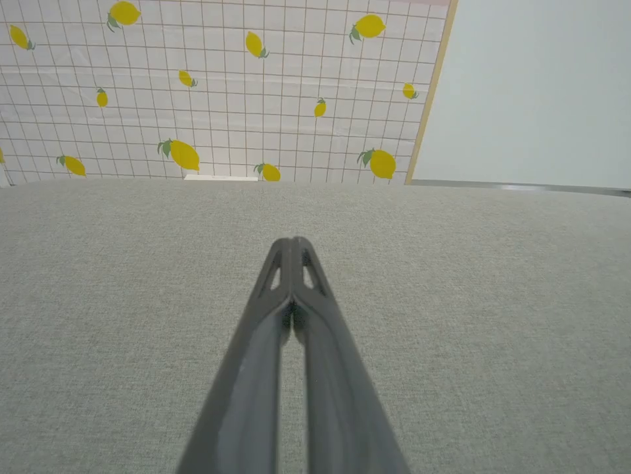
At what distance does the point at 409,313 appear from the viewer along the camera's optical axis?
0.266m

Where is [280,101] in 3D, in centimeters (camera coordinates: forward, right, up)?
(86.2, -9.5, 37.1)

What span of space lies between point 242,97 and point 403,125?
0.460 meters

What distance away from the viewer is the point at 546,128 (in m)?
1.171

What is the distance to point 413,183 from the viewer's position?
1.237 metres

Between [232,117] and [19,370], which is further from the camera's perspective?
[232,117]

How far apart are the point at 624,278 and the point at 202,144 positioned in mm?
909

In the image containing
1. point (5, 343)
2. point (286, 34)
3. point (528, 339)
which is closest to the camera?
point (5, 343)

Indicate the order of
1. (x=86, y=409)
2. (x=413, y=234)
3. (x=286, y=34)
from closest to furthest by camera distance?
(x=86, y=409), (x=413, y=234), (x=286, y=34)

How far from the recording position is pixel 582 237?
40.2cm

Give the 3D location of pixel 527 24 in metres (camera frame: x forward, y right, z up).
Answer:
(0.973, 0.629, 0.632)

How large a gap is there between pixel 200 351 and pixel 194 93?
31.68 inches

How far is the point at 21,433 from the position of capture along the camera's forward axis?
0.161 meters

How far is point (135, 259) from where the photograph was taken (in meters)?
0.284

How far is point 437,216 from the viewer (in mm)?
405

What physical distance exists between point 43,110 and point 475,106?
4.369 ft

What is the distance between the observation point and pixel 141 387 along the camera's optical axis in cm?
19.3

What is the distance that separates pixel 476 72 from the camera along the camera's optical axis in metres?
1.038

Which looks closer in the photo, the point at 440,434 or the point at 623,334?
the point at 440,434

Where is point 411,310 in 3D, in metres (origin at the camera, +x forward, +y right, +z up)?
(0.269, 0.076, -0.058)

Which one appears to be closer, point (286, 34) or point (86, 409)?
point (86, 409)

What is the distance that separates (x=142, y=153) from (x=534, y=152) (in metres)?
1.342

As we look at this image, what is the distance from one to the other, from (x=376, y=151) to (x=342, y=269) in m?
0.747
